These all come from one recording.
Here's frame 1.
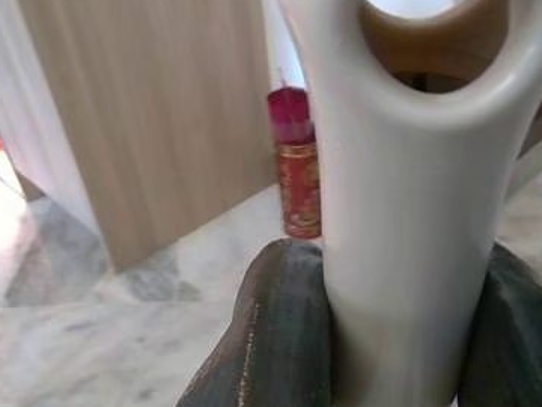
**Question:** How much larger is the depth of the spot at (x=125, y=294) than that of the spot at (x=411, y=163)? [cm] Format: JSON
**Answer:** {"result_cm": 115.4}

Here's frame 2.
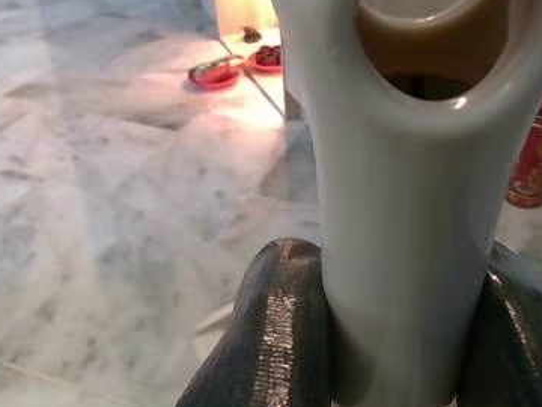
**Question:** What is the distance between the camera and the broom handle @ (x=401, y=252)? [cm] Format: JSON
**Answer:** {"result_cm": 6.6}

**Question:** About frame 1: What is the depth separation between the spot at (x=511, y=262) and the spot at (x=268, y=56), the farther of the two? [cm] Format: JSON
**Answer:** {"result_cm": 120.7}

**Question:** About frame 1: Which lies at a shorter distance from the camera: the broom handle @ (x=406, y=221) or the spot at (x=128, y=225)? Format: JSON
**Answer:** {"result": "broom handle @ (x=406, y=221)"}

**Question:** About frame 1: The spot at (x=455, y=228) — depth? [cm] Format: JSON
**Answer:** {"result_cm": 6.4}

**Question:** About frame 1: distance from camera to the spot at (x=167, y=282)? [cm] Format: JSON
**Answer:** {"result_cm": 122.9}

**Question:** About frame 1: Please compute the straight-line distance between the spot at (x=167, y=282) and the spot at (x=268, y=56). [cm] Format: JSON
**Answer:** {"result_cm": 49.9}

